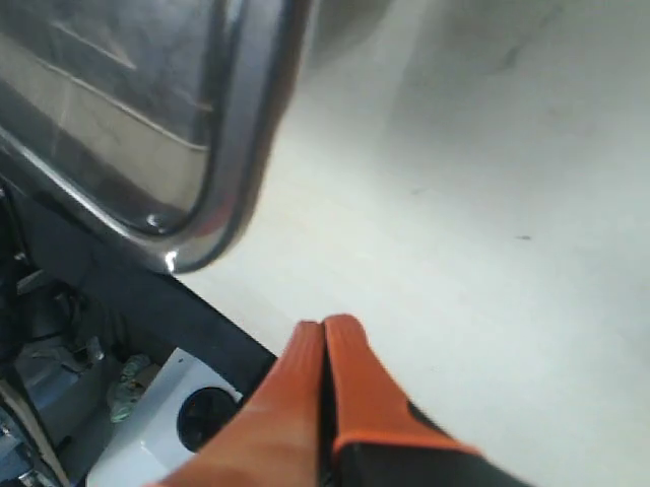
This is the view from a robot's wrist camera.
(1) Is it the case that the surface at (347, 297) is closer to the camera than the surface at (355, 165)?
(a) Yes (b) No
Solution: (b)
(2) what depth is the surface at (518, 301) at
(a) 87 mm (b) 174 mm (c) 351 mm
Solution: (b)
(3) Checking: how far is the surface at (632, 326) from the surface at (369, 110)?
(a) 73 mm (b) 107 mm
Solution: (b)
